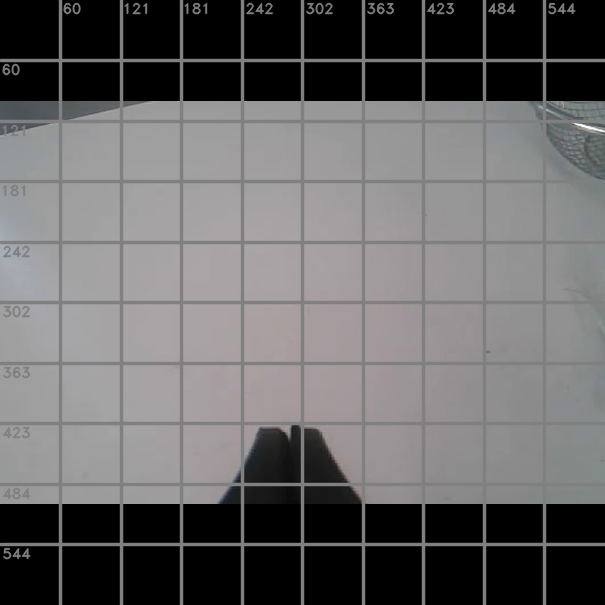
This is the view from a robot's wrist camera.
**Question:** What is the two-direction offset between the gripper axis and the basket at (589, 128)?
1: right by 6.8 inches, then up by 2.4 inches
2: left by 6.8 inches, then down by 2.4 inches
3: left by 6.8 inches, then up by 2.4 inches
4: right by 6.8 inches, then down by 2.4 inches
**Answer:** 1

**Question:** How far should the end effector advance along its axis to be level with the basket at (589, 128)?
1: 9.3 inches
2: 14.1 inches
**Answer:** 1

